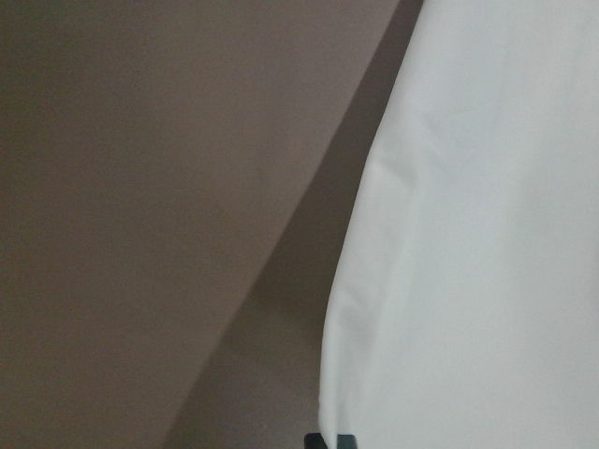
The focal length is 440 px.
range the surface at [410, 206] to the surface at [30, 268]:
17 centimeters.
the surface at [372, 59] camera range:
22 centimeters.
measured depth of the surface at [30, 268]:
19 centimeters.
farther of the surface at [516, 16] and the surface at [150, 301]:
The surface at [516, 16].
the surface at [410, 206] depth from viewpoint:
21 centimeters.
the surface at [92, 41] depth (from camera):
20 centimeters.
the surface at [403, 91] distance from lens:
21 centimeters.
